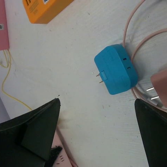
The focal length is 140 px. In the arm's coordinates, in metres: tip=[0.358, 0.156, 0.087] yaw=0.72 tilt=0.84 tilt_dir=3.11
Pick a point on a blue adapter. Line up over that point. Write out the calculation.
Blue adapter: pixel (116, 69)
Spot straight below the gripper: (121, 89)
Error right in the picture ≈ -0.007 m
Error up in the picture ≈ 0.026 m
Picture right, in the arm's axes = (cos(yaw), sin(yaw)) = (cos(0.72), sin(0.72)) = (0.752, 0.659)
Picture up, in the arm's axes = (-sin(yaw), cos(yaw)) = (-0.659, 0.752)
Move = error right * picture right + error up * picture up = -0.007 * (0.752, 0.659) + 0.026 * (-0.659, 0.752) = (-0.022, 0.015) m
Target = tip + move = (0.358, 0.156) + (-0.022, 0.015) = (0.336, 0.171) m
Length of the move = sqrt((-0.022)^2 + 0.015^2) = 0.027 m
Lined up to begin with (within 0.02 m)? 0.027 >= 0.02, so no
